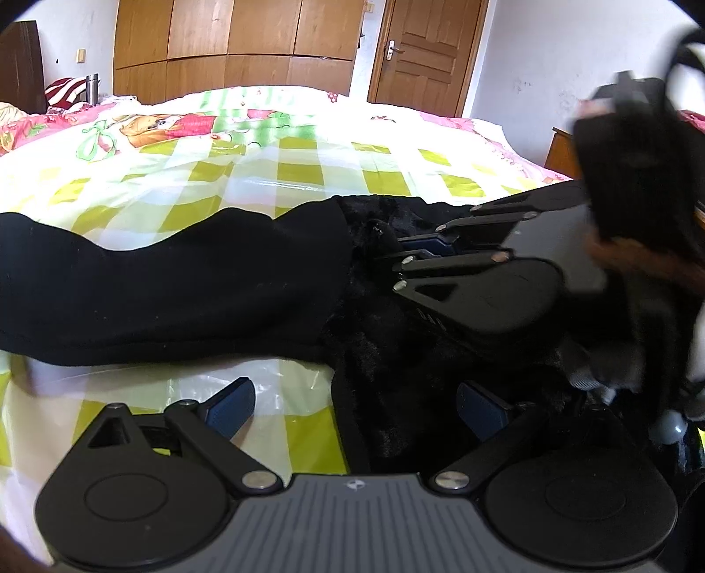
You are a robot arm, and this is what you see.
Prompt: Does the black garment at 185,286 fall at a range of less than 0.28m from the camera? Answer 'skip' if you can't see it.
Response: Yes.

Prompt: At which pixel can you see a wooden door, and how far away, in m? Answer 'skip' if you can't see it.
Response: 422,49, 2.052m

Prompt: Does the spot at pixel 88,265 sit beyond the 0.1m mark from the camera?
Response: Yes.

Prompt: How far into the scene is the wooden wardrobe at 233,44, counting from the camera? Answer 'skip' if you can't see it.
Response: About 1.420m.

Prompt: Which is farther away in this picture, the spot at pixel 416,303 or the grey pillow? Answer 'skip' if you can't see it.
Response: skip

